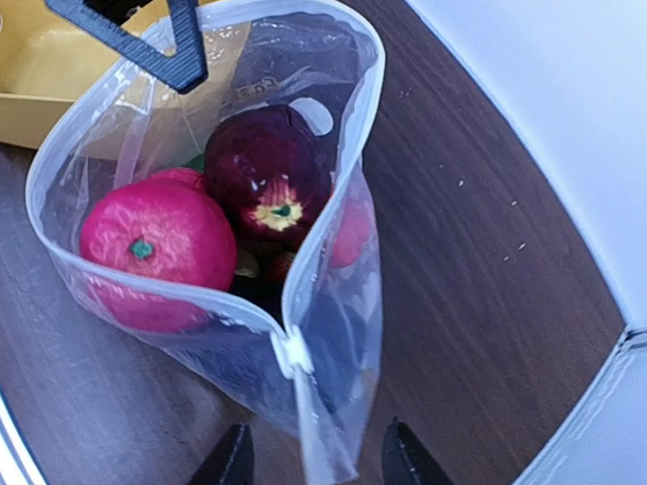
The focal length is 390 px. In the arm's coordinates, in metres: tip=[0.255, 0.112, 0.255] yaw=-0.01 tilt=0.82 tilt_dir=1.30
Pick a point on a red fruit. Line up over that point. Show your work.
Red fruit: pixel (267, 176)
Where the gripper would land: (241, 398)
Offset right in the image ≈ -0.006 m, ignoring height (the point only appears right of the landing spot because of the viewpoint)
Offset up in the image ≈ 0.107 m
Image right, in the arm's axes = (cos(yaw), sin(yaw)) = (cos(-0.01), sin(-0.01)) = (1.000, -0.010)
Image up, in the arm's axes = (-sin(yaw), cos(yaw)) = (0.010, 1.000)
Move = offset right × image right + offset up × image up = -0.006 × (1.000, -0.010) + 0.107 × (0.010, 1.000) = (-0.005, 0.107) m
New position = tip + move = (0.255, 0.112) + (-0.005, 0.107) = (0.250, 0.219) m
Distance to move = √((-0.005)² + 0.107²) = 0.107 m
Lined up before the move (within 0.02 m)? 0.107 ≥ 0.02, so no
